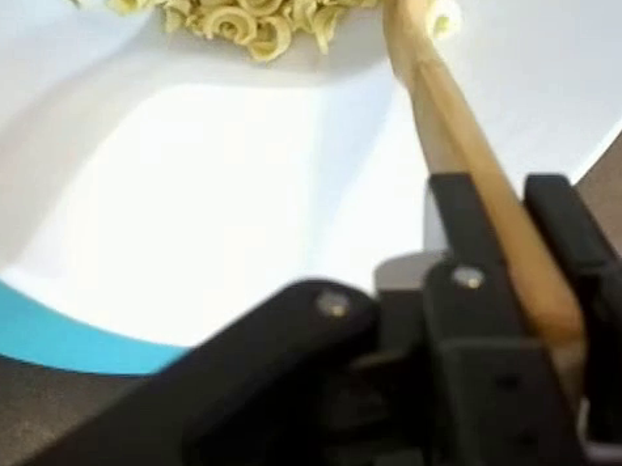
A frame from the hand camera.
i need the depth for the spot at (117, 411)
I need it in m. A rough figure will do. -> 0.10 m
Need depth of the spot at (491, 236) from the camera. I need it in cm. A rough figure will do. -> 14 cm
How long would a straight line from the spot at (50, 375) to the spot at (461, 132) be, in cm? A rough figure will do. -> 36 cm
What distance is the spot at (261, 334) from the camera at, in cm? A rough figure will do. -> 12 cm
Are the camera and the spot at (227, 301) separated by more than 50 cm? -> No
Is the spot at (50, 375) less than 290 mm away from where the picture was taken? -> No
